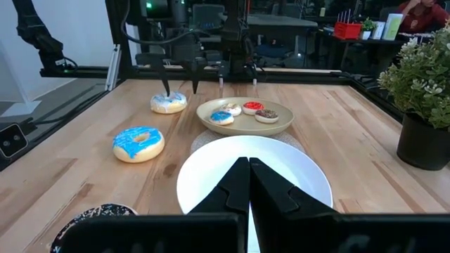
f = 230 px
Someone named the side of the dark sprinkled donut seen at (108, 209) that the potted plant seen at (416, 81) is on and got it wrong. Which side did they name, left or right?
Answer: left
If the potted plant rolls and bumps the dark sprinkled donut, does the dark sprinkled donut get pushed left or right as the camera sees it?
Answer: left
